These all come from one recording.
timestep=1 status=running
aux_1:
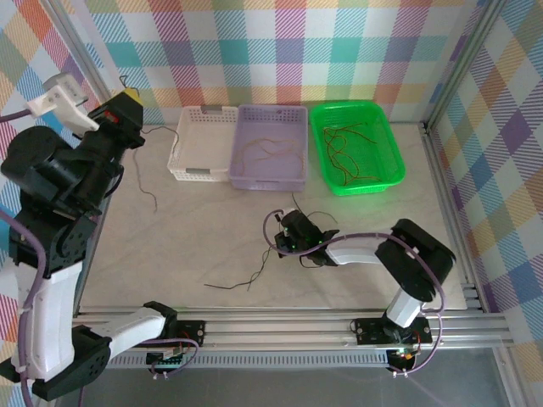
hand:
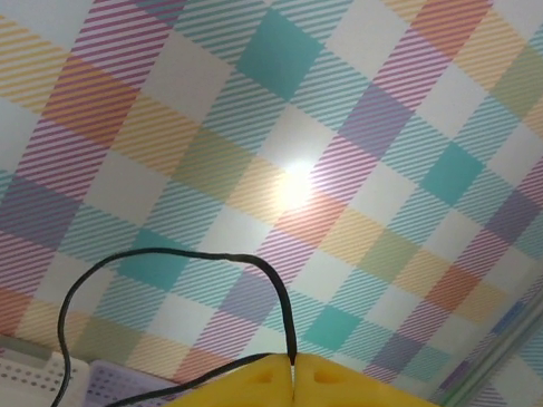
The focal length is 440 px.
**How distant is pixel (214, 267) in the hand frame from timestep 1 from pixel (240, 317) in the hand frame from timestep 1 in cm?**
approximately 11 cm

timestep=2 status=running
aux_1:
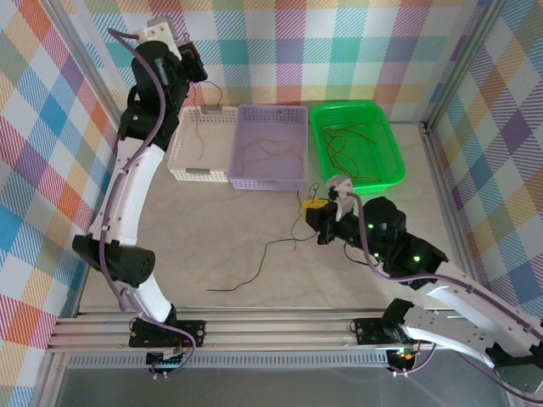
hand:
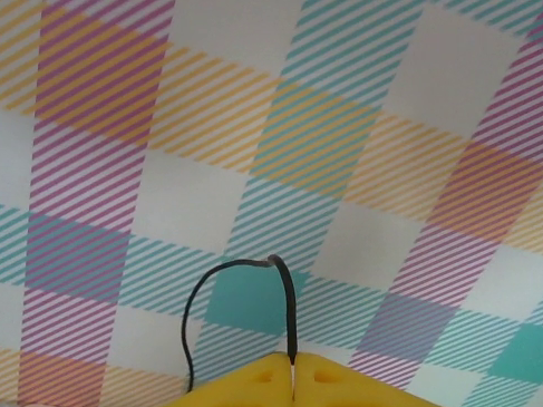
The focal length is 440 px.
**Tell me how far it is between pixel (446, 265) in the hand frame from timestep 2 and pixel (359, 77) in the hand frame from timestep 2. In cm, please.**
approximately 22 cm

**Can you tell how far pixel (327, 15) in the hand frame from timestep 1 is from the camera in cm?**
approximately 57 cm

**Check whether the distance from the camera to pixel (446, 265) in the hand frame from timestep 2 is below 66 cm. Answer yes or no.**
yes

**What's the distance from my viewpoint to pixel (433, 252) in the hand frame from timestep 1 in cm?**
approximately 78 cm

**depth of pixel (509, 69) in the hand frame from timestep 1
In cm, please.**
approximately 65 cm

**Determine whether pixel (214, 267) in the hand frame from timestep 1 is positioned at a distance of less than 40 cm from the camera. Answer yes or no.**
no

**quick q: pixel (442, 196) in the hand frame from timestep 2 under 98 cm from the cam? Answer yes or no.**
yes

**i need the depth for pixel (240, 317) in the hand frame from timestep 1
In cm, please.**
approximately 75 cm

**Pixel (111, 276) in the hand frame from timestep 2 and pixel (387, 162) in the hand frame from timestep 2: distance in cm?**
approximately 28 cm

